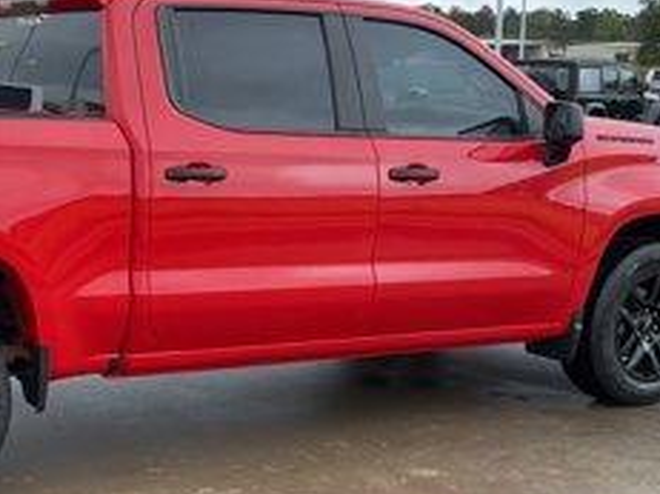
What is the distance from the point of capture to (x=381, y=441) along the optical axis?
625 cm

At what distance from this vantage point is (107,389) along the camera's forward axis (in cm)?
699

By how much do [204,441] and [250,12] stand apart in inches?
71.7

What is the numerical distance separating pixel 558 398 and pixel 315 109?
2.24 m

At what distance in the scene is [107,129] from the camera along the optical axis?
5144 mm

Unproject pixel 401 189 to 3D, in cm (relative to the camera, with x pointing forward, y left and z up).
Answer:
(593, -28, 23)

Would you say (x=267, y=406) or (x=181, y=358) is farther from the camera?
(x=267, y=406)

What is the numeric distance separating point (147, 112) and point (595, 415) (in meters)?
2.81

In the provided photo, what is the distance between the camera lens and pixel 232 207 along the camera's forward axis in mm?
5423

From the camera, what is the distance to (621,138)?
686 centimetres

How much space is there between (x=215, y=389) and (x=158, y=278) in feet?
6.23

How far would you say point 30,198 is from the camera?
489 cm

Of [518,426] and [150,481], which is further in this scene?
[518,426]

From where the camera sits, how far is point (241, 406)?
22.2 feet

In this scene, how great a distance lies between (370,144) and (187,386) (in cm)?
188

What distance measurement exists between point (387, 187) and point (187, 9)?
1.08 m

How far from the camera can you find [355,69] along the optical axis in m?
5.95

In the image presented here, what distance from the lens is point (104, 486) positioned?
213 inches

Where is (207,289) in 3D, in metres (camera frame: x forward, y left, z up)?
(5.40, 0.46, -0.16)

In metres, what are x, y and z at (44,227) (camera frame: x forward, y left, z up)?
(4.94, 0.99, 0.07)

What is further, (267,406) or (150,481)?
(267,406)
